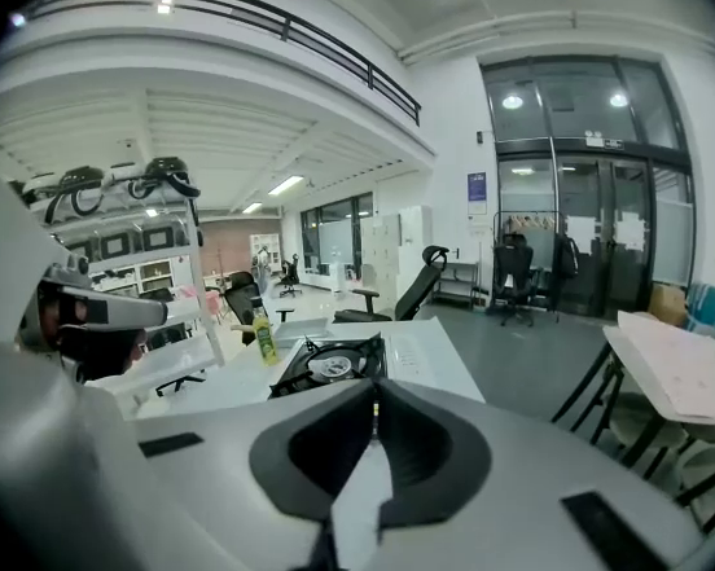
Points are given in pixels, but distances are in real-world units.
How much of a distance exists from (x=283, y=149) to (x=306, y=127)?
2.294 ft

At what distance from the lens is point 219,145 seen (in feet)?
6.955

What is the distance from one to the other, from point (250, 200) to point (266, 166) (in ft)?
5.654

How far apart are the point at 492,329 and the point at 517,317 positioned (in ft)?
1.973

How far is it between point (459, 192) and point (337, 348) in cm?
328.2

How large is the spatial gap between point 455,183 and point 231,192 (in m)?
4.895

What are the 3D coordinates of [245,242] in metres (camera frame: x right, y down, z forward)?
(-3.186, -1.198, 5.162)

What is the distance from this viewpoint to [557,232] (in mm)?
1921

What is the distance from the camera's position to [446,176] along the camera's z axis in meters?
2.826

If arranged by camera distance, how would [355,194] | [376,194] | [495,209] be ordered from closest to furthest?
[495,209] < [376,194] < [355,194]

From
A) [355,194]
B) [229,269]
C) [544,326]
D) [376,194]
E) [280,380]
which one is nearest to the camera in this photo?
[280,380]

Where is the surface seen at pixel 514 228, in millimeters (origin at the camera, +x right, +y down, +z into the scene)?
(2261, -840, 2257)

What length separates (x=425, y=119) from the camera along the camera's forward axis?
2801mm

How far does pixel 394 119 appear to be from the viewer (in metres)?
1.975

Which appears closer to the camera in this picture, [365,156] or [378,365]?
[378,365]

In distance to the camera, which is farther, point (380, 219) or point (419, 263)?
point (380, 219)

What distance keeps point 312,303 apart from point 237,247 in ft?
9.278

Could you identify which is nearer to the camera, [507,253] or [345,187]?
[507,253]

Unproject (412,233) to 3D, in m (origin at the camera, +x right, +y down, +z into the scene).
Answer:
(0.913, -0.872, 3.124)

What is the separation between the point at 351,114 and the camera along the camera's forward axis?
1637 millimetres

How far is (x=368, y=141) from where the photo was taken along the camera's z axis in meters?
2.153

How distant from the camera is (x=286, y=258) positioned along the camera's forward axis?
5509mm

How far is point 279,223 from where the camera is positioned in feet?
18.287
